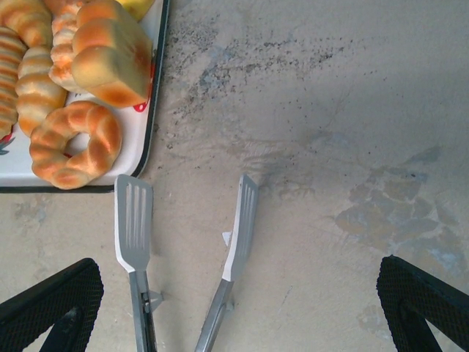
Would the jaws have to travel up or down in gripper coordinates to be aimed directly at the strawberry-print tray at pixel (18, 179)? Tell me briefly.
You'd move down.

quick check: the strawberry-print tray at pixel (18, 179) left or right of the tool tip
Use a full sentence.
To bring the tool in line with the strawberry-print tray at pixel (18, 179), nudge it left.

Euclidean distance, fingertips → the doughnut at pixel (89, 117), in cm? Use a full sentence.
The doughnut at pixel (89, 117) lies roughly 29.2 centimetres from the fingertips.

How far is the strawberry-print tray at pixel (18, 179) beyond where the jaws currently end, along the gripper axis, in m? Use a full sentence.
The fingertips would come level with the strawberry-print tray at pixel (18, 179) after a forward move of 0.234 metres.

